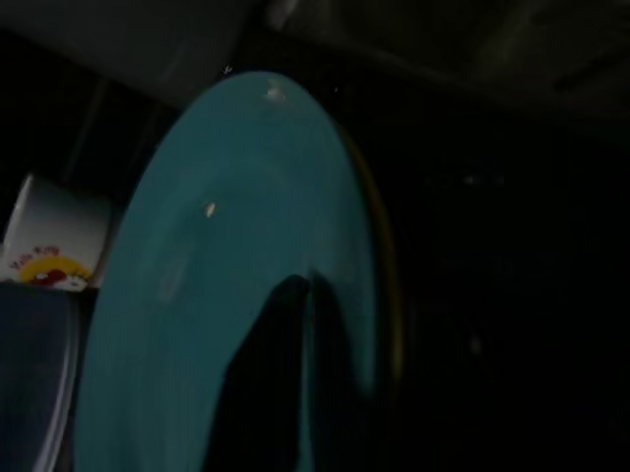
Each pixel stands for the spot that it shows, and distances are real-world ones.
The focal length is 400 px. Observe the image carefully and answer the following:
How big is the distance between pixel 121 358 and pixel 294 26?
250 millimetres

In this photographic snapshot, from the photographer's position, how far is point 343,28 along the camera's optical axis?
0.913ft

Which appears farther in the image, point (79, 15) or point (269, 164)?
point (79, 15)

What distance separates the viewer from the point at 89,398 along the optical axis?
0.207 m

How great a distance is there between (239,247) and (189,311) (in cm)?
4.6

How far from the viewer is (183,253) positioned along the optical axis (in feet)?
0.640

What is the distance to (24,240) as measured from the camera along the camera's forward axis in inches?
11.03

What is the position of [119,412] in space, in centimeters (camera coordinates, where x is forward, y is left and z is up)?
(19.1, 9.5, -8.7)

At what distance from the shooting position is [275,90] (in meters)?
0.128

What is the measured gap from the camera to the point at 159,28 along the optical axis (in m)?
0.254

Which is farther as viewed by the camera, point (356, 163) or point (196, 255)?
point (196, 255)

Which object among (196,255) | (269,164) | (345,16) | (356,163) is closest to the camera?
(356,163)

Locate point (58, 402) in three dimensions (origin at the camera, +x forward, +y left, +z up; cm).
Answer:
(30.8, 19.9, -13.3)

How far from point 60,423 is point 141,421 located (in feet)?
0.584

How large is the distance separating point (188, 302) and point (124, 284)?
0.191 ft

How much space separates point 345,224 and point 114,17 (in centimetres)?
23.2

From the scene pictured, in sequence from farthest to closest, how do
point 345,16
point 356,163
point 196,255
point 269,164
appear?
1. point 345,16
2. point 196,255
3. point 269,164
4. point 356,163

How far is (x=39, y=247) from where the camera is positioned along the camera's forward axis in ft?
0.941

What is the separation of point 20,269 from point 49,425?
0.121 m

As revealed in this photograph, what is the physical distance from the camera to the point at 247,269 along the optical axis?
0.149m

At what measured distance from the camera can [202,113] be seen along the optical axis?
6.74 inches

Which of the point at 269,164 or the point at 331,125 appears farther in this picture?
the point at 269,164

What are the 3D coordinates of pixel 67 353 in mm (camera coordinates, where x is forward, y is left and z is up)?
(327, 204, -100)
